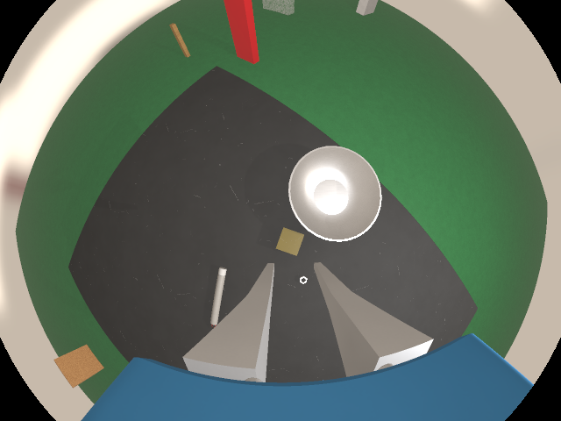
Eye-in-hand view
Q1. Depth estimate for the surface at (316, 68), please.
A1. around 52.5 inches

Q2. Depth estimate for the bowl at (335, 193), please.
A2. around 14.3 inches

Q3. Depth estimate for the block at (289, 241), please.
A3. around 13.1 inches

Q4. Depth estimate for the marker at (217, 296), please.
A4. around 12.9 inches

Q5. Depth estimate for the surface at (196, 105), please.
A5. around 15.7 inches

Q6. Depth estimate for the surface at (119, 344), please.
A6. around 12.5 inches

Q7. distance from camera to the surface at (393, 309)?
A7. around 13.1 inches

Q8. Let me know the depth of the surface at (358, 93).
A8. around 51.0 inches

